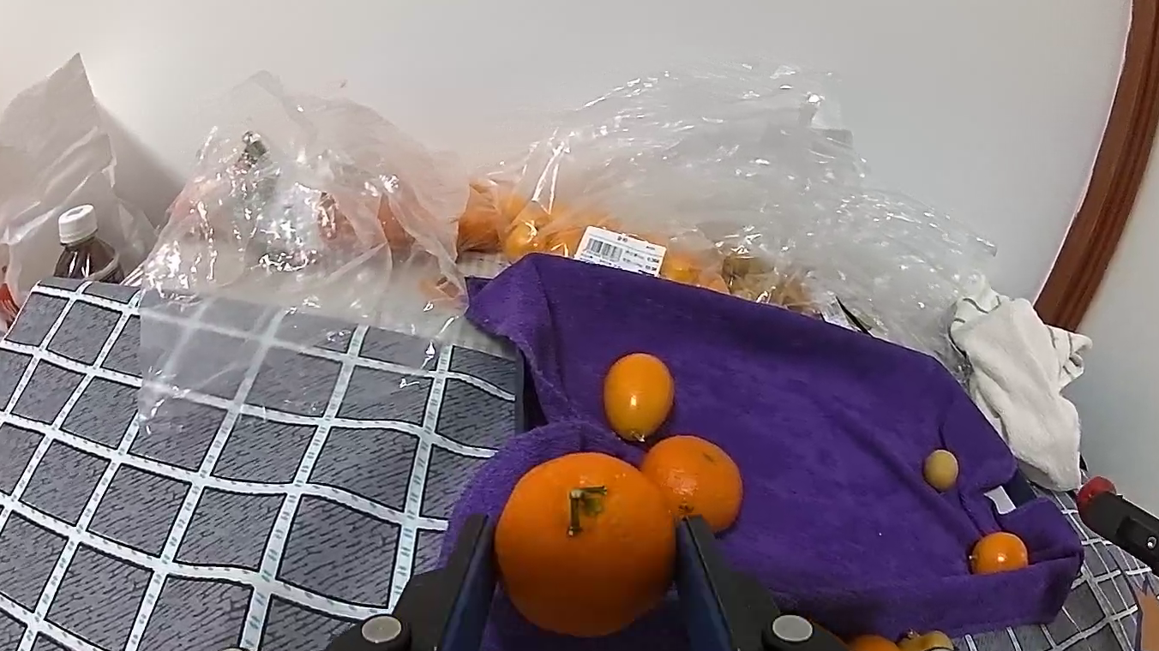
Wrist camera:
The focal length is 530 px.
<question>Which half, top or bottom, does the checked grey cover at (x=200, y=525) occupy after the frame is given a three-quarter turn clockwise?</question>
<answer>bottom</answer>
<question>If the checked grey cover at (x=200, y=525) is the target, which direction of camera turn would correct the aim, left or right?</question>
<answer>left</answer>
